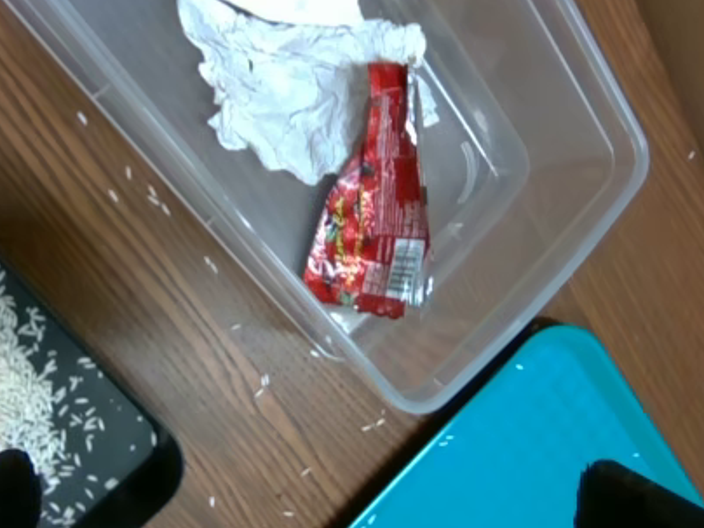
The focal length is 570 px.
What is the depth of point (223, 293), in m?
0.315
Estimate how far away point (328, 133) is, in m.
0.309
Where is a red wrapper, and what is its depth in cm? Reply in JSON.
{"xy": [365, 270], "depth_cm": 31.4}
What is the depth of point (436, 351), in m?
0.270
